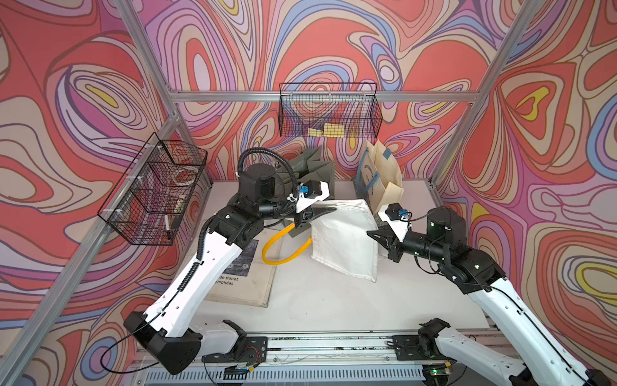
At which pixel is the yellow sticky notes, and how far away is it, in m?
(328, 128), 0.927 m
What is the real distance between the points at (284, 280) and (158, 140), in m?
0.669
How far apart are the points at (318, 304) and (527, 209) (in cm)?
73.9
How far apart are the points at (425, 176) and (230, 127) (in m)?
1.016
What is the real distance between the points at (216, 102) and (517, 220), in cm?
116.1
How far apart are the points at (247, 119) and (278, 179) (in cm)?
64.0
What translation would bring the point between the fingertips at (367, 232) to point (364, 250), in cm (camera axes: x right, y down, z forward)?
0.0, 5.4, 3.0
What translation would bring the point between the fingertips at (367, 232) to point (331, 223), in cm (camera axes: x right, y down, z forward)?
-9.5, -2.1, 5.6
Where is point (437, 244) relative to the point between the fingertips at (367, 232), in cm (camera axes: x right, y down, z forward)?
11.4, 0.6, -15.1
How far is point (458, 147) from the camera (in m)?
1.079
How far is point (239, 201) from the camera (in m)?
0.492
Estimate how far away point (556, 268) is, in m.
0.638
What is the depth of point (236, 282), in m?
0.866
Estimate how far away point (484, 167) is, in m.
0.906
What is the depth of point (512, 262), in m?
0.781
